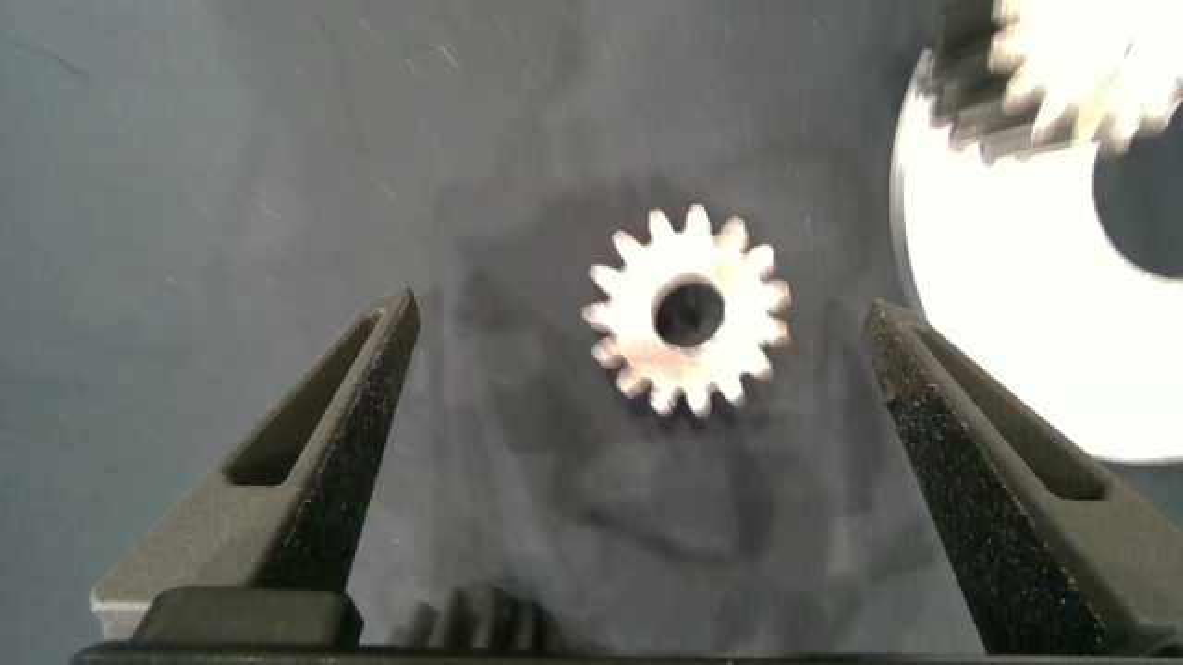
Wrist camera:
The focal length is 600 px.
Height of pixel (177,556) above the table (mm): 85
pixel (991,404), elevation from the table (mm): 59
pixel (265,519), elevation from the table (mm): 80
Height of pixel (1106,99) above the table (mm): 38
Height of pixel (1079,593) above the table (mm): 88
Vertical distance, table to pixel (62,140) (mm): 0
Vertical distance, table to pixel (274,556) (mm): 84
